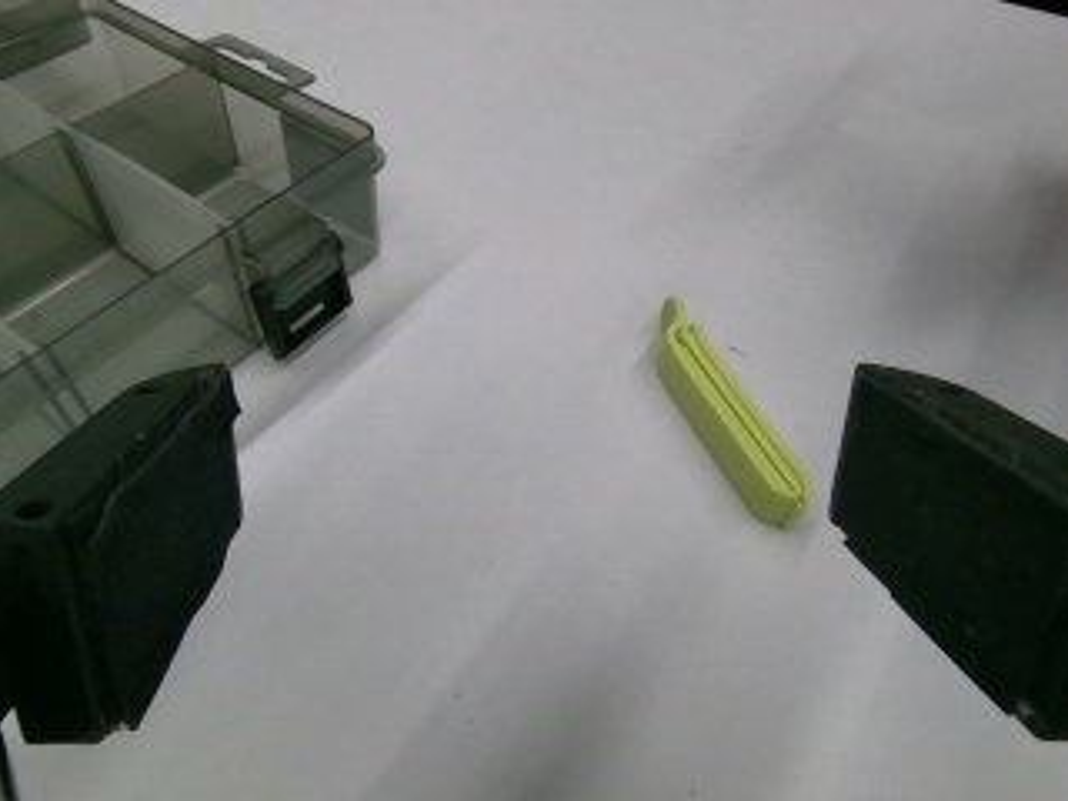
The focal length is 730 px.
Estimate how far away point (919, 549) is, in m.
0.08
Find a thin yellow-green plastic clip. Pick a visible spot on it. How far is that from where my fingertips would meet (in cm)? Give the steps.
Where the fingertips would meet: pixel (552, 413), depth ≈ 11.2 cm
Thin yellow-green plastic clip: pixel (765, 472), depth ≈ 16.1 cm
Ahead = object depth - fingertip depth = 16.1 - 11.2 = 4.9 cm
Right of the fingertips ≈ 5.2 cm
Down from the fingertips ≈ 1.4 cm
Total distance = √(ahead² + right² + down²) = √(4.9² + 5.2² + 1.4²) = 7.3 cm
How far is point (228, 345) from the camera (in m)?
0.18
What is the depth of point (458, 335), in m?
0.20
